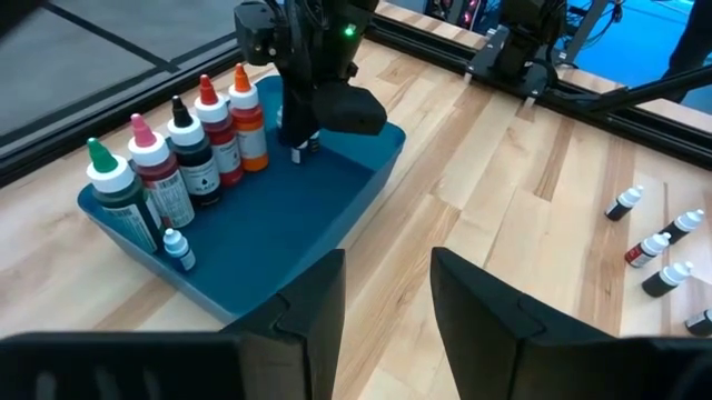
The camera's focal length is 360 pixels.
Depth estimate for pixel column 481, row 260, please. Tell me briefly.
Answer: Depth: 0.368 metres.
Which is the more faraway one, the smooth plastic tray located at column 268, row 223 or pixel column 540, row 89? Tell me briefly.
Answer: The more distant is pixel column 540, row 89.
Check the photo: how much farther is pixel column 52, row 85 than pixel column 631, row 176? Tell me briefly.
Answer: About 1.373 metres further away.
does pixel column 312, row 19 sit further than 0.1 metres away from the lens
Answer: Yes.
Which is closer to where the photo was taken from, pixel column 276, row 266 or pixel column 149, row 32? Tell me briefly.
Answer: The closer one is pixel column 276, row 266.
